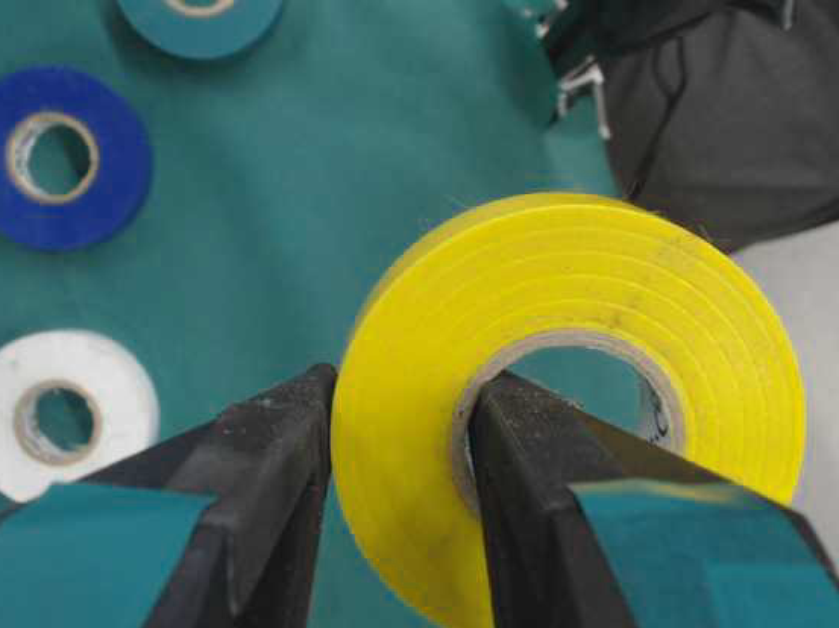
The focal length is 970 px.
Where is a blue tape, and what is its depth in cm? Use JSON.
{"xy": [41, 223], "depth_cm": 40.3}
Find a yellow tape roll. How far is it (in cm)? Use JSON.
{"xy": [522, 273], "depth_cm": 13.3}
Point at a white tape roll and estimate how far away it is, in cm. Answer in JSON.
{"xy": [85, 363], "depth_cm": 40.8}
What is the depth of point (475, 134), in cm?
42.4
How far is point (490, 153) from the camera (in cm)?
42.5
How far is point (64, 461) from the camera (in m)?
0.414
